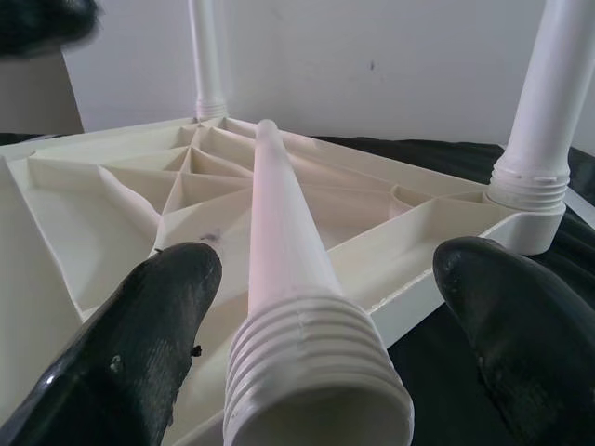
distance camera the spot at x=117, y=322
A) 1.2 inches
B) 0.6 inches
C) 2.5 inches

C

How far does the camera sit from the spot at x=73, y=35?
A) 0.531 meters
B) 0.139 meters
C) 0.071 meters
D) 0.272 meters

B

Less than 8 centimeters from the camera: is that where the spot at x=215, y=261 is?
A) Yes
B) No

B

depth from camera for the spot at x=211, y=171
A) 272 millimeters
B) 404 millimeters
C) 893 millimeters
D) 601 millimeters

B

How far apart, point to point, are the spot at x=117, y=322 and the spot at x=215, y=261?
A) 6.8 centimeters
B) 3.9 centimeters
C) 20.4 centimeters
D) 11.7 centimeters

B

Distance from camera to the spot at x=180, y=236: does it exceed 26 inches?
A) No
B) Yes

A

